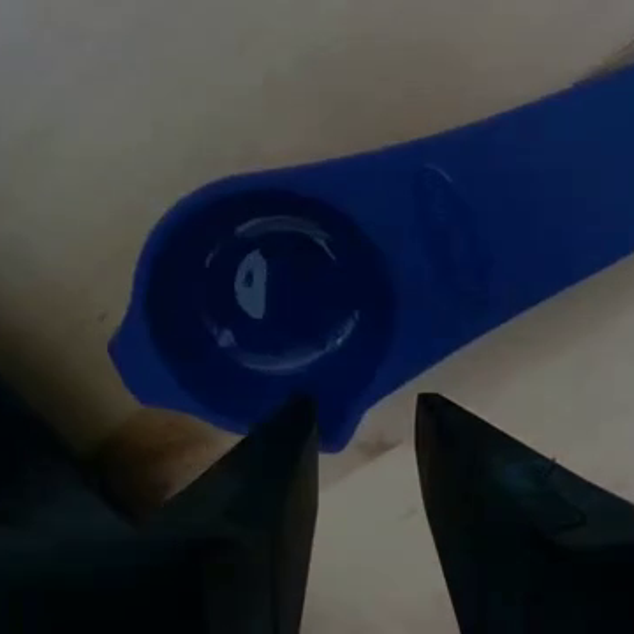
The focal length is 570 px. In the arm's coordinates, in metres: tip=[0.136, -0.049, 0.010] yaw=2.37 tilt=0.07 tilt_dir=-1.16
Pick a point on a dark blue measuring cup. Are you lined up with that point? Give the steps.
Dark blue measuring cup: pixel (284, 309)
Going straight down, the gripper lands at: (374, 407)
Gap right in the picture: about -0.019 m
Gap up in the picture: about 0.017 m
Picture right, in the arm's axes = (cos(yaw), sin(yaw)) = (cos(2.37), sin(2.37)) = (-0.717, 0.697)
Picture up, in the arm's axes = (-sin(yaw), cos(yaw)) = (-0.697, -0.717)
Move = gap right * picture right + gap up * picture up = -0.019 * (-0.717, 0.697) + 0.017 * (-0.697, -0.717) = (0.002, -0.025) m
Target = tip + move = (0.136, -0.049) + (0.002, -0.025) = (0.138, -0.074) m
Length of the move = sqrt(0.002^2 + (-0.025)^2) = 0.025 m
Lined up (within 0.02 m)? 0.025 >= 0.02, so no
